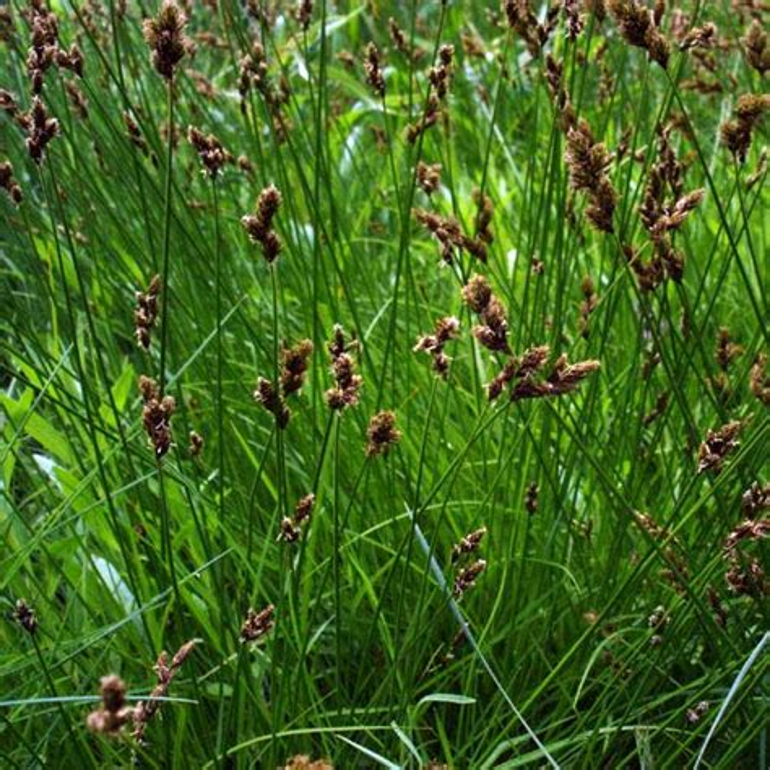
Straight-line distance, the spot at x=536, y=595 to the dried flower head at x=592, y=174, in cm? Reply in plain English. Somewhere around 18.6 centimeters.
Determine whether the spot at x=2, y=640 is positioned farther from the camera than the dried flower head at x=592, y=174. Reply YES or NO. YES
Is the camera more than 20 centimeters away from the spot at x=174, y=38? Reply YES or NO. YES
How far is the spot at x=192, y=609 from me, looking through this camera, in cm? Reply in plain English. 60.0 centimeters from the camera.
need distance the spot at x=2, y=640 to the spot at x=174, y=38
(in cm) Reply in plain English. ~23.0 centimeters
Depth of the spot at x=536, y=595 from the viewer, in cm? Reply in plain English. The spot at x=536, y=595 sits about 63.5 centimeters away.
